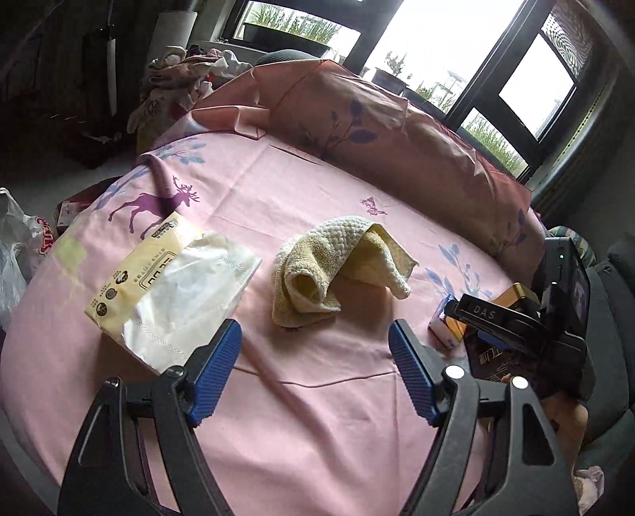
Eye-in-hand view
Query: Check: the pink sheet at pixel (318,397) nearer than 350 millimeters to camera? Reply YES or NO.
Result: YES
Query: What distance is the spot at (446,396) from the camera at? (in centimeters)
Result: 6.6 centimeters
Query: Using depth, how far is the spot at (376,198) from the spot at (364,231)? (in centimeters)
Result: 23.9 centimeters
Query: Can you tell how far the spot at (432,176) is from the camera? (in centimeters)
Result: 52.1 centimeters
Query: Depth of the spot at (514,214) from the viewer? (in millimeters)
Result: 549 millimeters
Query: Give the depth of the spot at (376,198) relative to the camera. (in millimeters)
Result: 466 millimeters
